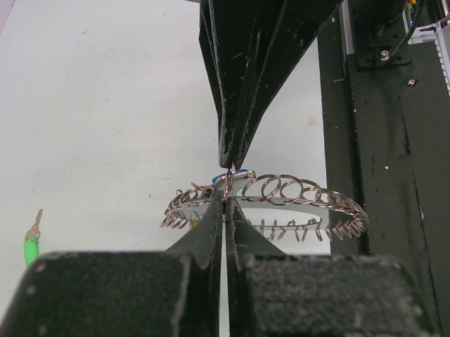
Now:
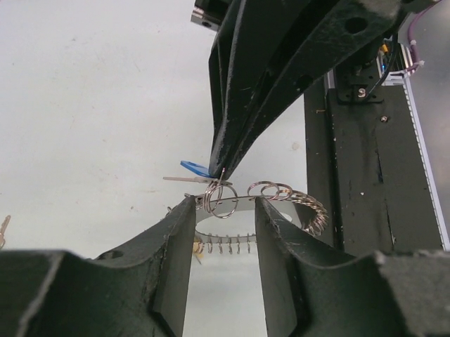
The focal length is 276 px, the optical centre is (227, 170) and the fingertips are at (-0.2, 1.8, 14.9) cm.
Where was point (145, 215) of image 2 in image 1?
[163, 202]
